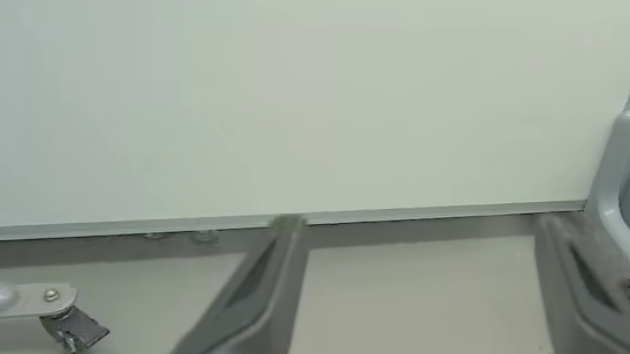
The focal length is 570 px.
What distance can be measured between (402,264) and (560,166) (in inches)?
10.77

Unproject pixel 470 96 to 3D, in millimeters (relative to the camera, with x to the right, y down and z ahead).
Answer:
(198, -103, 714)

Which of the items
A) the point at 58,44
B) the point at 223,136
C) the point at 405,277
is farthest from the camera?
the point at 405,277

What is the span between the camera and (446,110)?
72.1 centimetres

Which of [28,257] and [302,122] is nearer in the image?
[302,122]

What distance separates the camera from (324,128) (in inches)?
28.02

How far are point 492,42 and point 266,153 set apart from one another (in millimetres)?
309

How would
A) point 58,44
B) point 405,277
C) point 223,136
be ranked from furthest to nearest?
point 405,277
point 223,136
point 58,44

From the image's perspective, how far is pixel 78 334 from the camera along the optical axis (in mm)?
638

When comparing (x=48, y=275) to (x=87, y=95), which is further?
(x=48, y=275)

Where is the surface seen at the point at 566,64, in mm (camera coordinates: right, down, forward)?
(326, -148, 707)

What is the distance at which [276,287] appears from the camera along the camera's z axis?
0.303ft

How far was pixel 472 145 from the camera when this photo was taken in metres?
0.755

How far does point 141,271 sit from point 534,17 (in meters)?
0.597

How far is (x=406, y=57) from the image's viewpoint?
67.6cm

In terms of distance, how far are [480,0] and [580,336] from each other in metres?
0.633

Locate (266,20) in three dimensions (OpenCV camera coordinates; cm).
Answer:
(-5.0, -16.8, 63.3)

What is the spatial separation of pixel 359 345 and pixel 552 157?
384mm

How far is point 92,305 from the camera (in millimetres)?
733

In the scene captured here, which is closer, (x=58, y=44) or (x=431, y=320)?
(x=58, y=44)

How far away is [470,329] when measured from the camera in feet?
2.322

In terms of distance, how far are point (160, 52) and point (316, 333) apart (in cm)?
36.8

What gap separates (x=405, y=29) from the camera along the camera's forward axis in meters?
0.657
